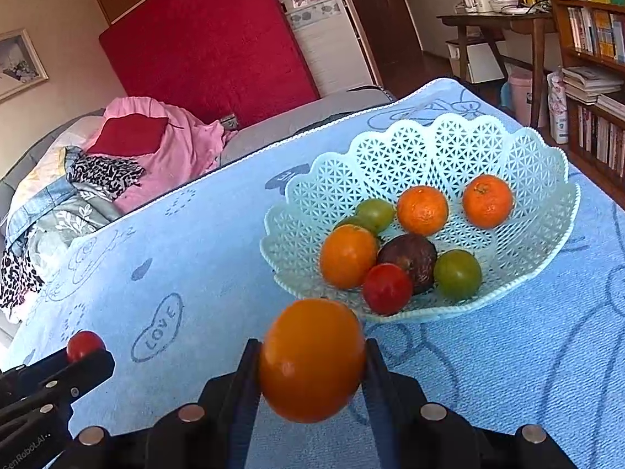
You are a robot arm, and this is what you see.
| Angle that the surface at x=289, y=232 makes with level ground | 59° |
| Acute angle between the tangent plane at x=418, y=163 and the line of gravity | 47° |
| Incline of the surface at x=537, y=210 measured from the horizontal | 46° |
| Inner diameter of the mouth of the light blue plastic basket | 0.210 m |
